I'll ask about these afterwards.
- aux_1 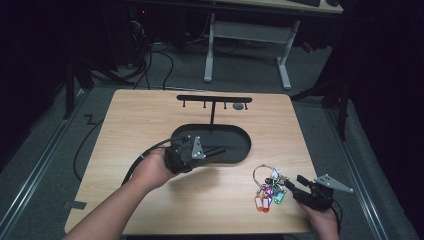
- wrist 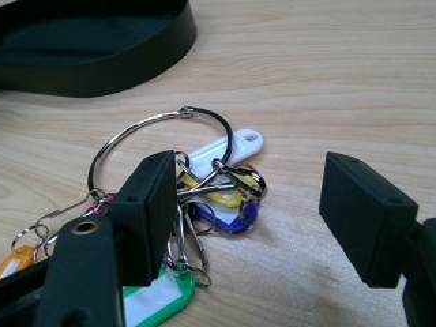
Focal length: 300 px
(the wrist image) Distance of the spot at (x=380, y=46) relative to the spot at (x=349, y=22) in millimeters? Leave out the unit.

45

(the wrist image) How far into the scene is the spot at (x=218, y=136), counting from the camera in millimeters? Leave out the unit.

182

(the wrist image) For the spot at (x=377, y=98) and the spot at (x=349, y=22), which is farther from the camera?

spot at (x=349, y=22)

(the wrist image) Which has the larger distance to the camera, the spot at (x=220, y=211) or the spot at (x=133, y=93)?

spot at (x=133, y=93)

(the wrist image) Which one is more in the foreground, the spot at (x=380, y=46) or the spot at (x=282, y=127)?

spot at (x=282, y=127)

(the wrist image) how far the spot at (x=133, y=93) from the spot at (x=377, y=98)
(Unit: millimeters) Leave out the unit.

173

